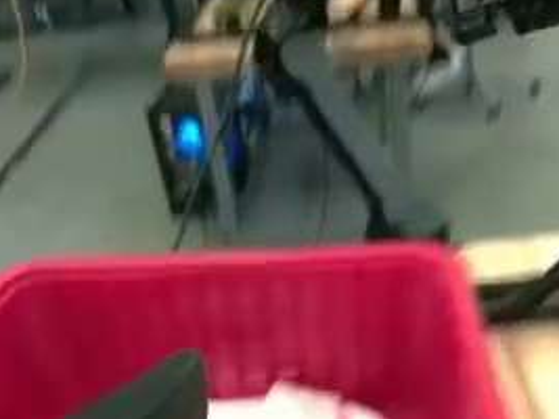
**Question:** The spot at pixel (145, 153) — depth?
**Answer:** ~3.63 m

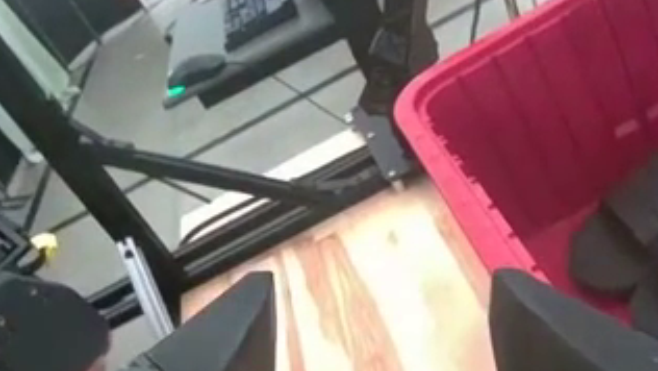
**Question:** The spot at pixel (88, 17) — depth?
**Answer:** ~5.04 m

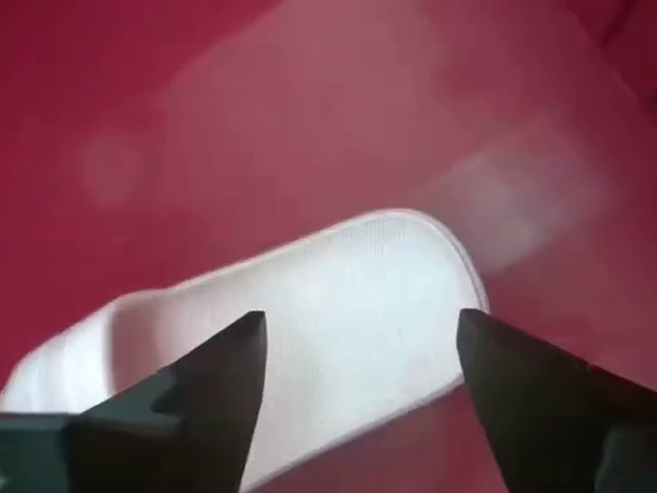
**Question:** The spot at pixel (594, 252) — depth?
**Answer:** ~0.18 m

